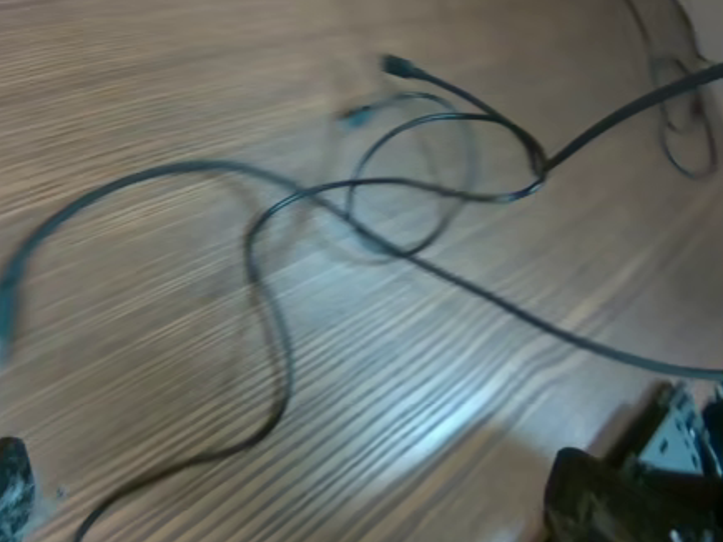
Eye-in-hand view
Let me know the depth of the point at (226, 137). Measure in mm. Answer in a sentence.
Looking through the camera, the point at (226, 137) is about 312 mm away.
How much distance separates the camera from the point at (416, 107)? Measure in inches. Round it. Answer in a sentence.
The point at (416, 107) lies at roughly 16 in from the camera.
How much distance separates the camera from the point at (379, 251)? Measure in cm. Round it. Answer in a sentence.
The point at (379, 251) appears at a camera distance of 37 cm.
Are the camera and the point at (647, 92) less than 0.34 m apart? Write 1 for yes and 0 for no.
0
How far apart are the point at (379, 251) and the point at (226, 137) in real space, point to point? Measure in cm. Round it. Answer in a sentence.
The distance of the point at (379, 251) from the point at (226, 137) is about 13 cm.
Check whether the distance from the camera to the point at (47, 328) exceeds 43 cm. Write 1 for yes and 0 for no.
0
